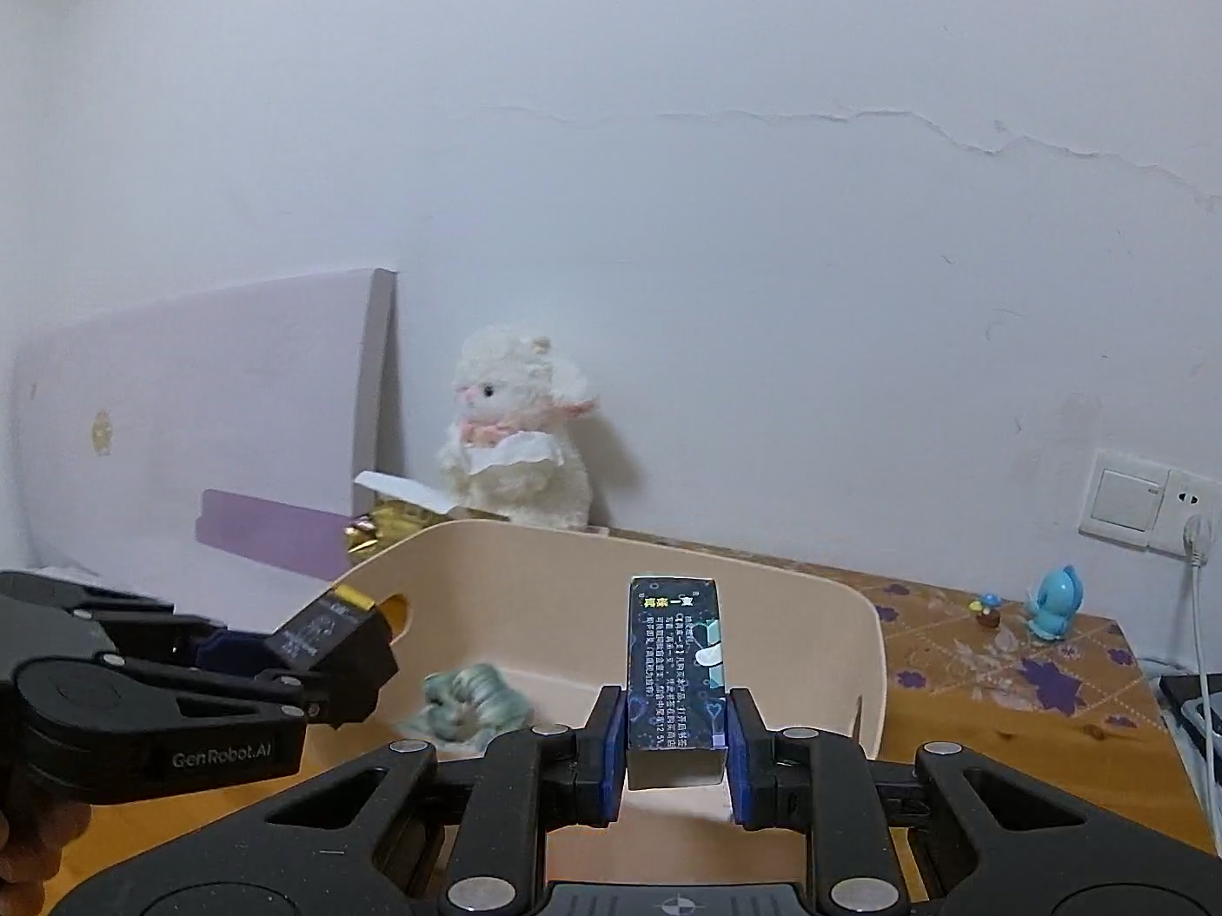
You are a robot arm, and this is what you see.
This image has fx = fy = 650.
- the dark printed box at (x=674, y=613) vs the blue figurine at (x=1055, y=606) nearer camera: The dark printed box.
- grip width for the dark printed box at (x=674, y=613): 21 mm.
- straight-line distance the blue figurine at (x=1055, y=606) to the dark printed box at (x=674, y=613): 532 mm.
